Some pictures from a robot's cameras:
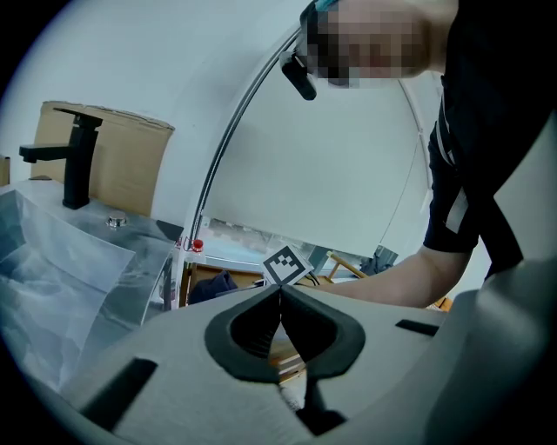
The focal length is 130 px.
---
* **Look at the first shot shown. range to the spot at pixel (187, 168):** 24.3 centimetres
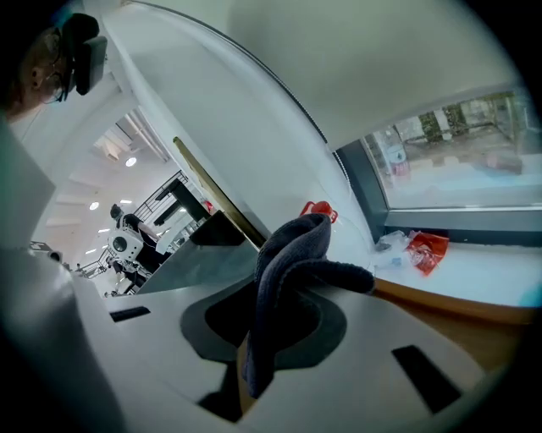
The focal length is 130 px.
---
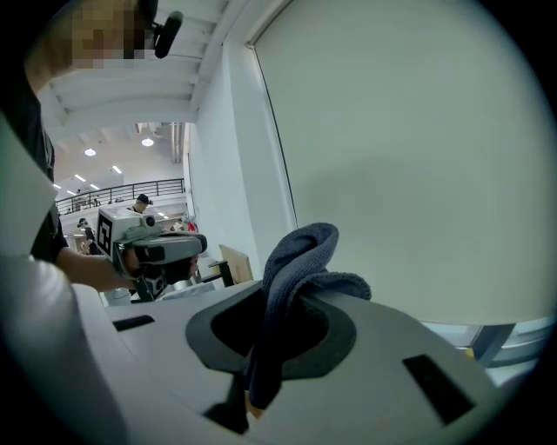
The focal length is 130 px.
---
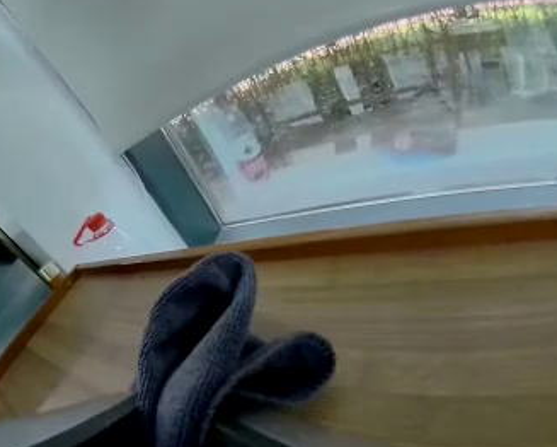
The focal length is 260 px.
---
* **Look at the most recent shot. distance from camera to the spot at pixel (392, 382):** 10.7 centimetres
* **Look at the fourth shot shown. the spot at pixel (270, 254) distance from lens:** 18.9 centimetres
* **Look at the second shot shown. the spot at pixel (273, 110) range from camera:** 21.8 centimetres
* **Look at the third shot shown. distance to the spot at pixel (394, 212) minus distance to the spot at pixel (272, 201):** -27.9 centimetres
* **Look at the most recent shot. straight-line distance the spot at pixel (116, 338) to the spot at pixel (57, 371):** 7.4 centimetres
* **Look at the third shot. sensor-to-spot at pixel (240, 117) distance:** 52.6 centimetres
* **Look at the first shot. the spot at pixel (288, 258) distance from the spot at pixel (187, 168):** 28.2 centimetres
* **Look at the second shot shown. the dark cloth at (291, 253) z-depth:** 8.1 centimetres
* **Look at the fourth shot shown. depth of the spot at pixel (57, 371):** 14.3 centimetres
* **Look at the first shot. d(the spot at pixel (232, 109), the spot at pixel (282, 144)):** 24.2 centimetres
